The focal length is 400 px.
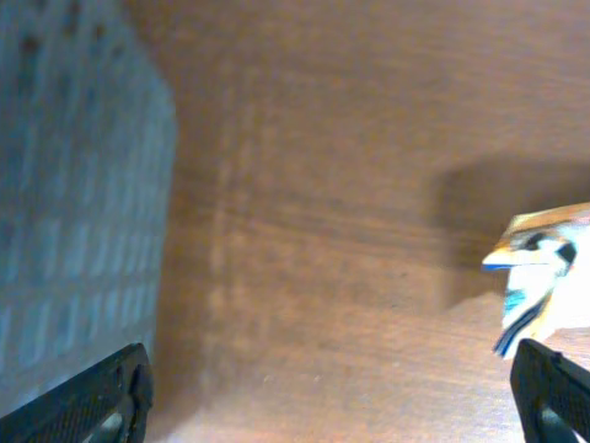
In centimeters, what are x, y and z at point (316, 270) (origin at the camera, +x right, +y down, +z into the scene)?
(2.0, 4.4, 35.8)

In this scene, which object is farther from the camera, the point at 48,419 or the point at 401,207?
the point at 401,207

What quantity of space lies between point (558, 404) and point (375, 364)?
0.291m

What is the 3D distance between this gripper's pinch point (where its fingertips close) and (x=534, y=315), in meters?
0.264

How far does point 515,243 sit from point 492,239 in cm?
6.3

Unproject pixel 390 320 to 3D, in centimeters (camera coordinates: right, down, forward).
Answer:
(8.5, 8.8, 34.7)

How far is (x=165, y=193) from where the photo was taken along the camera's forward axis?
364mm

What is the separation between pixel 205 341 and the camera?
360 millimetres

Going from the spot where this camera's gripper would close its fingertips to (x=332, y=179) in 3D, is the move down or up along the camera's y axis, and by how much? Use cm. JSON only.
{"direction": "up", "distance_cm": 7.3}

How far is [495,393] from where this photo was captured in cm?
33.1

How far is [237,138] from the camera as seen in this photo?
37.7 cm

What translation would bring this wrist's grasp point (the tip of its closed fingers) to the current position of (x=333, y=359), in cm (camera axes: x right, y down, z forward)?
(2.6, 8.8, 25.3)

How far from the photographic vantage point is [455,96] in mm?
362

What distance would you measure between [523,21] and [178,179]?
1.181ft

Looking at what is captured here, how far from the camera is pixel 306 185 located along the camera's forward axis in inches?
14.43

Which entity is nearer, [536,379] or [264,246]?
[536,379]

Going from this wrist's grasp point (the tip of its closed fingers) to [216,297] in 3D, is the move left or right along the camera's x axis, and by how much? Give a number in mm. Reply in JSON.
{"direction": "left", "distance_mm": 77}

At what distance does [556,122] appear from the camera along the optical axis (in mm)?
350

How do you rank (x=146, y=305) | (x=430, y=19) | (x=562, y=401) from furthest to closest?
(x=430, y=19), (x=146, y=305), (x=562, y=401)

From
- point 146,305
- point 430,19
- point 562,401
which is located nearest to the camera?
point 562,401

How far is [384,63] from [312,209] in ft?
0.509

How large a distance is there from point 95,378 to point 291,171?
0.984 ft

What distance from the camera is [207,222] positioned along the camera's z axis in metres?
0.372

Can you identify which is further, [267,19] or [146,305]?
[267,19]

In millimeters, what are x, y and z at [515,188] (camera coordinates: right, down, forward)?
(203, -30, 347)

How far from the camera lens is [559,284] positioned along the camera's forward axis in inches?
10.66

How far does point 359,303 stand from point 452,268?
0.293 ft
